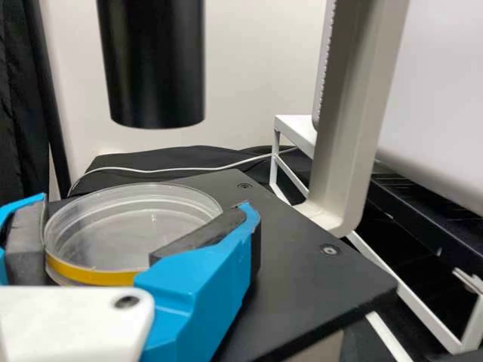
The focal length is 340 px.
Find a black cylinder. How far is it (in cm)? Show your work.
Position in the image: (153, 47)
Edges: (104, 64), (203, 63)
Size in pixels = √((203 − 104)² + (64 − 63)²) = 99 px
True size ≈ 4.2 cm
Depth = focal length × true size ÷ size in pixels = 340 × 4.2 ÷ 99 = 14.4 cm
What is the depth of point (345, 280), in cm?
17.9
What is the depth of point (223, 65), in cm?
93.9
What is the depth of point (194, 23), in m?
0.14
